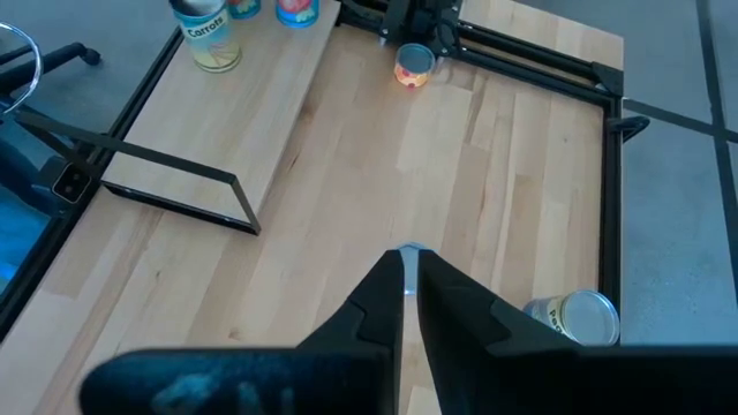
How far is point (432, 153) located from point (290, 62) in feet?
0.847

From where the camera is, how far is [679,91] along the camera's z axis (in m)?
1.923

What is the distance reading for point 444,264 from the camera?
9.4 centimetres

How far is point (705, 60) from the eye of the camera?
2037 mm

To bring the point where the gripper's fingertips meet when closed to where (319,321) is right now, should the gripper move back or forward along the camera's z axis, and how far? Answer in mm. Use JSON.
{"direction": "forward", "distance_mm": 371}

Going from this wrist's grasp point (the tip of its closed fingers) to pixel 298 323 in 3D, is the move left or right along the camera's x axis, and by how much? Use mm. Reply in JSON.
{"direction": "left", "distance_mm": 100}

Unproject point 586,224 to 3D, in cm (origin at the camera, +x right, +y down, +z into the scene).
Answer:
(34.1, 3.0, 58.4)

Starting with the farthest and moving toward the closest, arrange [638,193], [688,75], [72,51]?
[688,75], [638,193], [72,51]

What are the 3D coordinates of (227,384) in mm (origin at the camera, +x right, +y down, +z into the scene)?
(-13, 17, 34)

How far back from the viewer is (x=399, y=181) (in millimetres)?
566

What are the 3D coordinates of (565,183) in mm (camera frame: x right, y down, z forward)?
(320, -35, 606)

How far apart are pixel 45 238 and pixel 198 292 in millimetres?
202

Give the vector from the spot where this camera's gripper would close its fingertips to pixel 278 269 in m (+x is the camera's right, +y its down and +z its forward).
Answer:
(-0.130, 0.066, 0.387)

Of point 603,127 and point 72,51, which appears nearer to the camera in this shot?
point 603,127

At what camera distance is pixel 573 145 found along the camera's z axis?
63.5 cm

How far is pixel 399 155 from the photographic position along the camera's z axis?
0.583 m

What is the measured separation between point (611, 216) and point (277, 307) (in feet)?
1.712

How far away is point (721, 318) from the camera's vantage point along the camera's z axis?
1.495 meters

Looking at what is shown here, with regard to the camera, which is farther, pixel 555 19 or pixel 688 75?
pixel 688 75

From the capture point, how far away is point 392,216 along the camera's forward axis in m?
0.545

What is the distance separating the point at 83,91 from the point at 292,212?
1356mm

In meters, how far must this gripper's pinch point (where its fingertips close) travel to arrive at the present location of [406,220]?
0.439

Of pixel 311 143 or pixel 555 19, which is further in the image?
pixel 555 19

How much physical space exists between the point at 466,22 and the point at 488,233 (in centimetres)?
39.4

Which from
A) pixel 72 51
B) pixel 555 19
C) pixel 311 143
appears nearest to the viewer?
pixel 311 143

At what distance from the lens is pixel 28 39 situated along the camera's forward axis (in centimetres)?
124.0

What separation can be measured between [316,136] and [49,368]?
43.3 centimetres
